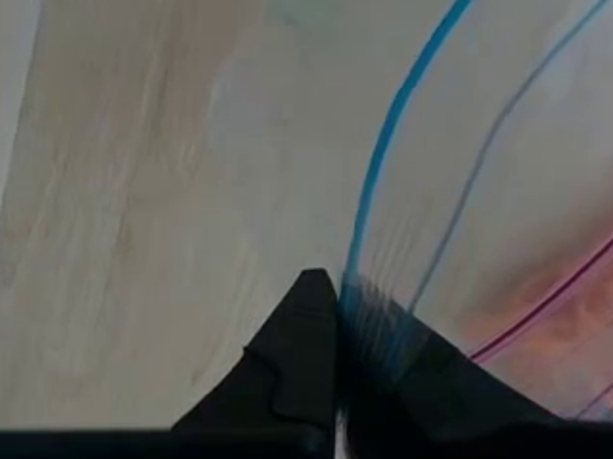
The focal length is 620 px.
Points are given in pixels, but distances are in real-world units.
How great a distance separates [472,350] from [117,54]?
0.19 meters

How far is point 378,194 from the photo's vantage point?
0.24m

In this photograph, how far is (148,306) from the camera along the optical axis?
24.2 cm

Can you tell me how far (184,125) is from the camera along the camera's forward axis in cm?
22.2

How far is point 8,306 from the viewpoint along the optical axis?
23.2cm

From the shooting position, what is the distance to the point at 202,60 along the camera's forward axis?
216mm

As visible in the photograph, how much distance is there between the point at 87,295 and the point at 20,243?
0.03 m

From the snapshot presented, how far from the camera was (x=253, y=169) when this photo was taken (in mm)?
232

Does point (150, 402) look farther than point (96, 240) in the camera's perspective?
Yes

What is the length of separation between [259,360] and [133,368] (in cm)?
19.3

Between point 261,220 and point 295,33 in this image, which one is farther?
point 261,220

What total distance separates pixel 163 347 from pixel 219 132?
0.09 meters

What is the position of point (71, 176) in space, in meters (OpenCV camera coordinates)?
(-0.086, -0.019, 0.220)

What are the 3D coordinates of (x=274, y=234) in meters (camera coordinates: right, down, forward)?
(-0.013, 0.002, 0.242)

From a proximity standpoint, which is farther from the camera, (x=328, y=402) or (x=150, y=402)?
(x=150, y=402)

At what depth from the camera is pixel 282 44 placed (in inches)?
8.63

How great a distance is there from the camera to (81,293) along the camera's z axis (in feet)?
0.77

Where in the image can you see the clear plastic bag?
(569,92)
